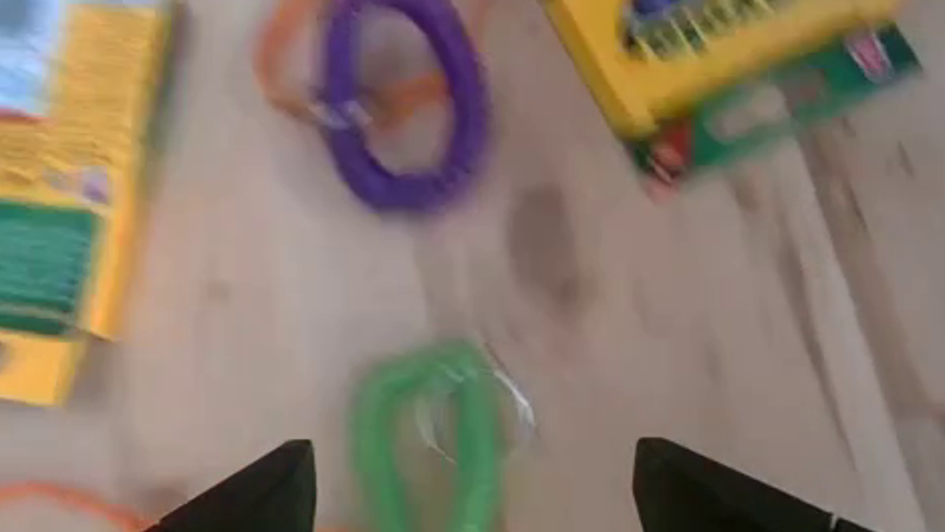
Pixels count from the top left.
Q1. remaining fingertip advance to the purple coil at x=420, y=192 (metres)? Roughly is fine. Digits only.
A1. 0.07

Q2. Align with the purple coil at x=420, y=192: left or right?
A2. left

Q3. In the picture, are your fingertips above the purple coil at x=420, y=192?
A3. no

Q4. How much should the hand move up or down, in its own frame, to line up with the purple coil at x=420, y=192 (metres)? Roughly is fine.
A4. 0.04 up

